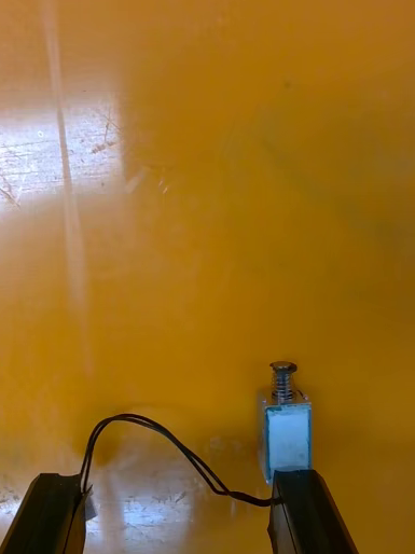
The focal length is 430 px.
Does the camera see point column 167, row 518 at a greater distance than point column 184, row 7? Yep.
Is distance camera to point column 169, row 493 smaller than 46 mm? Nope.
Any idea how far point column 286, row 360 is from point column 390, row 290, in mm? 30 mm.
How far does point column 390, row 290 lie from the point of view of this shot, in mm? 105 mm.
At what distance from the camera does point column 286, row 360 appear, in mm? 108 mm.
